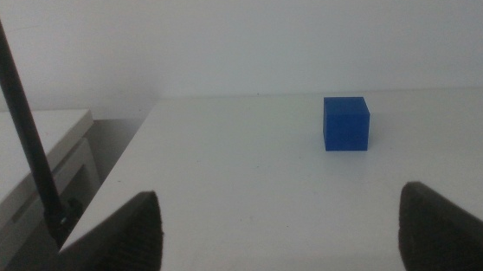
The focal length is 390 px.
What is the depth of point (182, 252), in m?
0.352
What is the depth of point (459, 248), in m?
0.085
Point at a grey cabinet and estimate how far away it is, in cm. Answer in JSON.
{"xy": [67, 173], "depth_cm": 58.1}
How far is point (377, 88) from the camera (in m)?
0.637
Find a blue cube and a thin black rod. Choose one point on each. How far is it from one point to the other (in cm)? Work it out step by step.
Blue cube: pixel (346, 122), depth ≈ 46.4 cm
Thin black rod: pixel (26, 124), depth ≈ 43.9 cm
Gap in the image plane ≈ 36.3 cm
Depth gap = 46.4 - 43.9 = 2.5 cm
Straight-line distance = √(gap in the image plane² + depth gap²) = √(36.3² + 2.5²) = 36.4 cm
